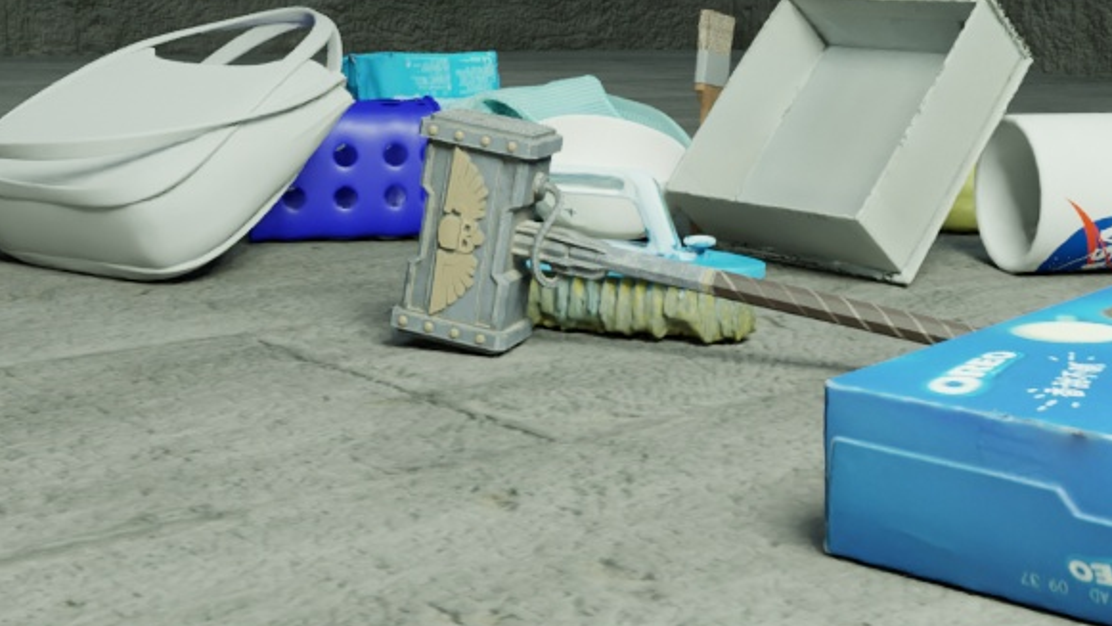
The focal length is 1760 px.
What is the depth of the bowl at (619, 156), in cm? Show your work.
Opposite edges: (549, 162), (678, 162)
True span across the line of sight ≈ 8.0 cm
Span in the image = 678 - 549 = 129 px
Depth = focal length · true span / span in the image = 1760 · 8.0 / 129 = 109.1 cm
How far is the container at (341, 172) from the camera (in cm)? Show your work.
Opposite edges: (250, 233), (419, 232)
True span across the line of sight ≈ 10.3 cm
Span in the image = √((419 - 250)² + (233 - 232)²) = 169 px
Depth = focal length · true span / span in the image = 1760 · 10.3 / 169 = 107.3 cm
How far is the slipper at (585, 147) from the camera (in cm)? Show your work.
Opposite edges: (447, 103), (635, 204)
True span across the line of sight ≈ 14.9 cm
Span in the image = √((635 - 447)² + (204 - 103)²) = 213 px
Depth = focal length · true span / span in the image = 1760 · 14.9 / 213 = 123.1 cm
